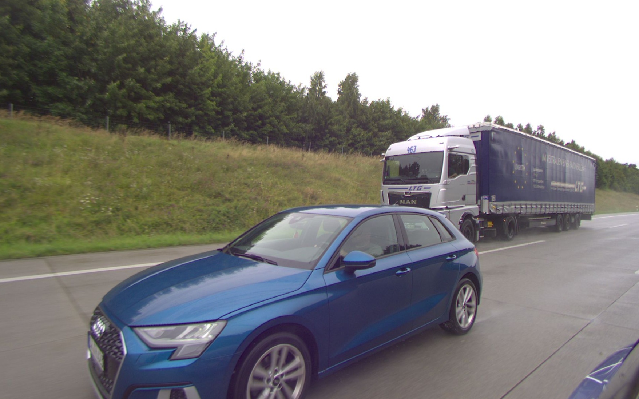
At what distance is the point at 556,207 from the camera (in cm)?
1726

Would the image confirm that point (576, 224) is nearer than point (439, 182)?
No

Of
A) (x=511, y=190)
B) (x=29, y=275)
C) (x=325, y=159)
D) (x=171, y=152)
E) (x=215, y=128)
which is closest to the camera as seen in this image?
(x=29, y=275)

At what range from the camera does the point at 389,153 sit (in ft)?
42.4

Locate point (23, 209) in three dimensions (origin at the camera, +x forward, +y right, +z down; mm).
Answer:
(12289, -10368, 337)

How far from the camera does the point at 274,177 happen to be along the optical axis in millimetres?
24469

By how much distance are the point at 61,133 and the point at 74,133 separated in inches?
71.9

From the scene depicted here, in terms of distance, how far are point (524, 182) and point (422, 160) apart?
4.35m

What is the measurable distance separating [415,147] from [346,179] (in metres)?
17.1

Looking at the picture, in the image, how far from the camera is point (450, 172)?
10.8 meters

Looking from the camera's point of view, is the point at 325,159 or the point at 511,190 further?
the point at 325,159

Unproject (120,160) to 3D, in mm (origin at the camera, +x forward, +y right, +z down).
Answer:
(18796, -10552, -1997)

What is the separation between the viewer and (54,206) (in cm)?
1331

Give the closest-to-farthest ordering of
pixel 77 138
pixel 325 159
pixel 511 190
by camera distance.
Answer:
pixel 511 190 < pixel 77 138 < pixel 325 159

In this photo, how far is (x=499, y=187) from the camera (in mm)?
12856

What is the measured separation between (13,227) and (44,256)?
374cm

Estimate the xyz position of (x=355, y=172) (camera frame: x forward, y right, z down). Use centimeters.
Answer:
(3190, 318, -229)

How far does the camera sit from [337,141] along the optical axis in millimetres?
58872

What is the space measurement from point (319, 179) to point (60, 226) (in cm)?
1756

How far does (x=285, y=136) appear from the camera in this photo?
45675 millimetres

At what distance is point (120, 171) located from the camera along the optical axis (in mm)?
17146

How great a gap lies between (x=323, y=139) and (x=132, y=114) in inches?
998

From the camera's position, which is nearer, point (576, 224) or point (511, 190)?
point (511, 190)
